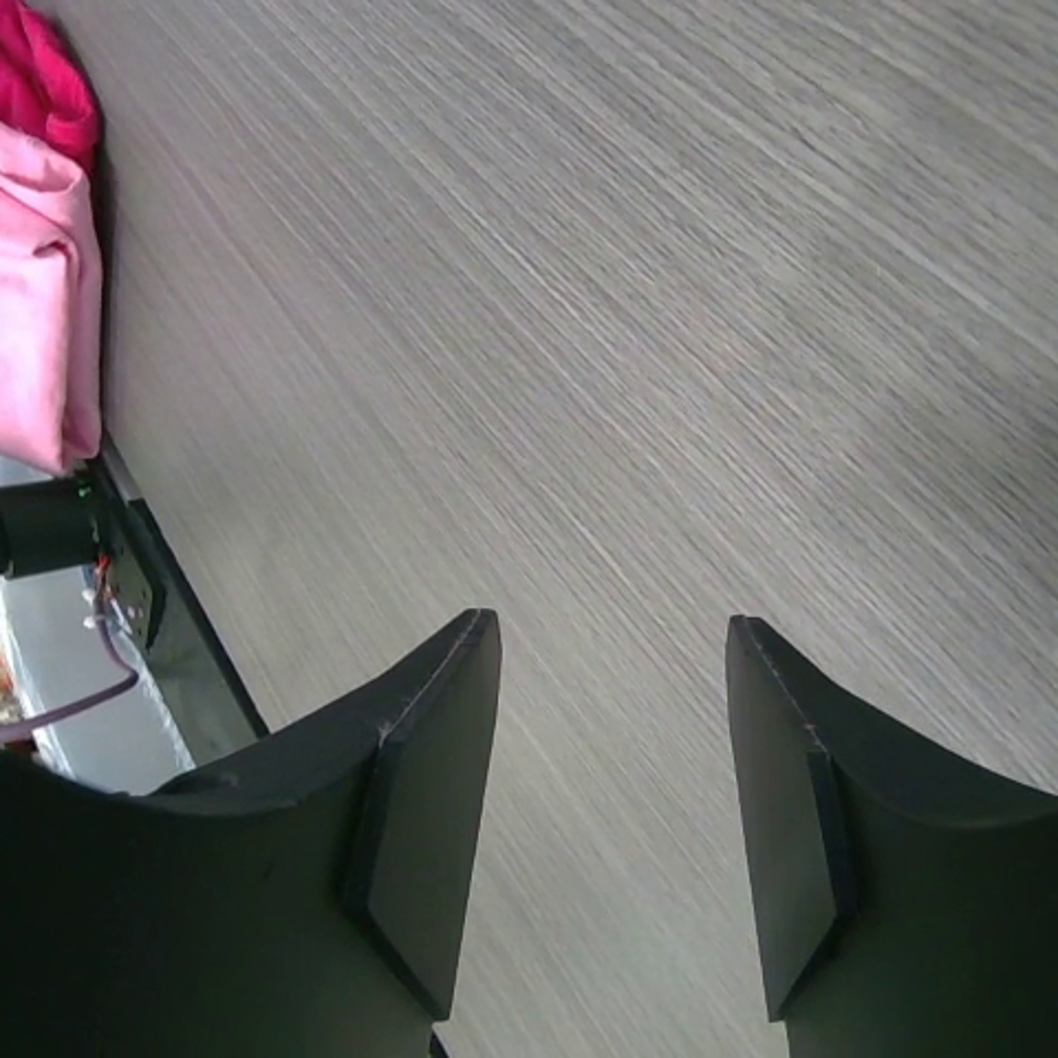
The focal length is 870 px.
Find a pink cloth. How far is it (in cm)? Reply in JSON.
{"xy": [7, 243], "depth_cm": 47.2}
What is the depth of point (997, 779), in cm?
7.9
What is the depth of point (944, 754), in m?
0.086
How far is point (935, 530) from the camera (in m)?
0.183
